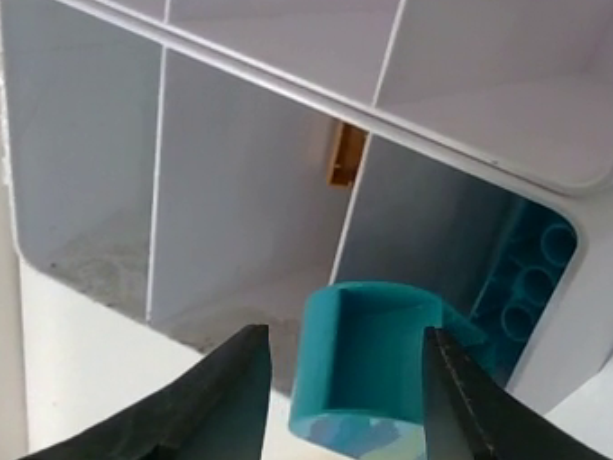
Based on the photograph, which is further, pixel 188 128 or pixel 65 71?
pixel 65 71

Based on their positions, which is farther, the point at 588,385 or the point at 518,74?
the point at 588,385

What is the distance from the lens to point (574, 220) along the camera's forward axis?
0.142m

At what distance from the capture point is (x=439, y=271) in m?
0.214

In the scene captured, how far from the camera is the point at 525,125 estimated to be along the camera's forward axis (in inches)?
6.45

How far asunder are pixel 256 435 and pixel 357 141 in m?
0.109

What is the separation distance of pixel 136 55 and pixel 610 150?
140mm

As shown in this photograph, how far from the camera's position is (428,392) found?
0.439 ft

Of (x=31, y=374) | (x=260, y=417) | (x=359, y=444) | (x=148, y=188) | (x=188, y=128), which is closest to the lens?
(x=260, y=417)

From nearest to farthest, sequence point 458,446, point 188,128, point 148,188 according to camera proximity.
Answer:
point 458,446
point 188,128
point 148,188

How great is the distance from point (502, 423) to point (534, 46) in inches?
4.72

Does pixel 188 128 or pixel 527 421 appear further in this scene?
pixel 188 128

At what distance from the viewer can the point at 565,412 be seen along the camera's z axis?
0.243m

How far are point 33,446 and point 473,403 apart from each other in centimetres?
84.8

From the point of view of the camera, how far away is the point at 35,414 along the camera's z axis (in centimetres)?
79.7

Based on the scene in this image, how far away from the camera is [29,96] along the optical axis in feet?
0.687

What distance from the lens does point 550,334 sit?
0.535 feet

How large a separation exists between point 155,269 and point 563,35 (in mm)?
133

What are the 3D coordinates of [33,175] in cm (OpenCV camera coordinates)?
(-8.3, -1.6, 22.5)

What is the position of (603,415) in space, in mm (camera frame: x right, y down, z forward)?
(101, 63, 231)

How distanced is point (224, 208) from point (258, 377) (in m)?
0.084

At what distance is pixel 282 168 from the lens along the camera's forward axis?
22.1 cm

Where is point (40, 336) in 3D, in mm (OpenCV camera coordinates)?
(-258, 104, 710)
